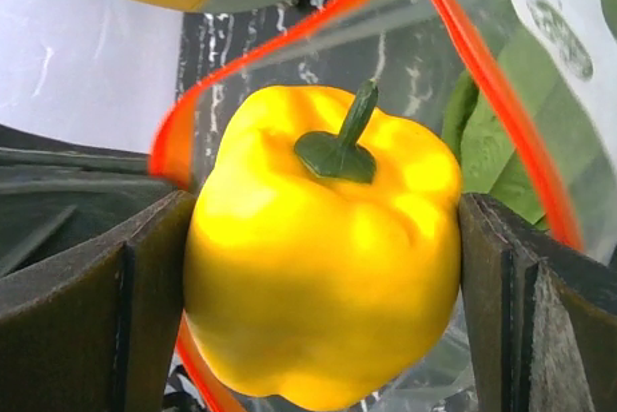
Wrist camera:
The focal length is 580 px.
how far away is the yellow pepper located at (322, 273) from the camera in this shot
Roughly 4.9 in.

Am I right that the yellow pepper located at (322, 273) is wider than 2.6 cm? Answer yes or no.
Yes.

